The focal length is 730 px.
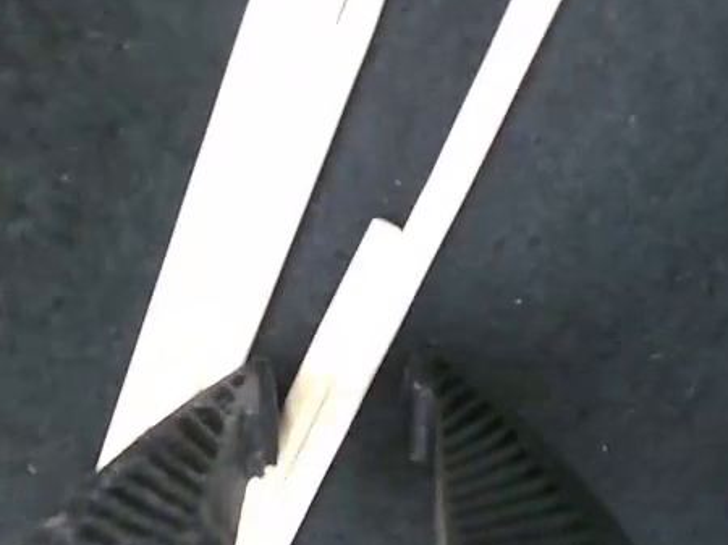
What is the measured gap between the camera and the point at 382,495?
0.423ft

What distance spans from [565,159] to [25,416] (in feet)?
0.308

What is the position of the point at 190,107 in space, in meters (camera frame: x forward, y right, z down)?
(0.102, -0.024, -0.023)

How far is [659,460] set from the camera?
13.1cm

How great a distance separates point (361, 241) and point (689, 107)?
5.0 cm

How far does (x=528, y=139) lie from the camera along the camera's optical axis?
0.354 feet

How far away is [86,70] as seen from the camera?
0.098 metres

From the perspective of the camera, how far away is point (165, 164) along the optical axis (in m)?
0.104

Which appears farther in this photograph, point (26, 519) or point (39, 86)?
point (26, 519)

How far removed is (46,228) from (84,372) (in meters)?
0.024

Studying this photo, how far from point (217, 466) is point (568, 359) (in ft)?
0.195

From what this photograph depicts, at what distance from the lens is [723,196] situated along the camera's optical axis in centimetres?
11.4

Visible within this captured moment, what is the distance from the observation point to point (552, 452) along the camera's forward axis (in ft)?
0.334

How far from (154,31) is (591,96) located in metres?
0.061

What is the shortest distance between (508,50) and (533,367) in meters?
0.051

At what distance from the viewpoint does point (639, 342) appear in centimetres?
12.2

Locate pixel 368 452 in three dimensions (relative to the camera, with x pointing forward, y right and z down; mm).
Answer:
(125, 1, 31)

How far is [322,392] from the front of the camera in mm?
121

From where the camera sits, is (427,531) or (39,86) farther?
(427,531)

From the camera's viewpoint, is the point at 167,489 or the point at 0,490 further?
the point at 0,490

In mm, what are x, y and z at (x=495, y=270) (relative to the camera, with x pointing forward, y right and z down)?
(115, 20, 0)
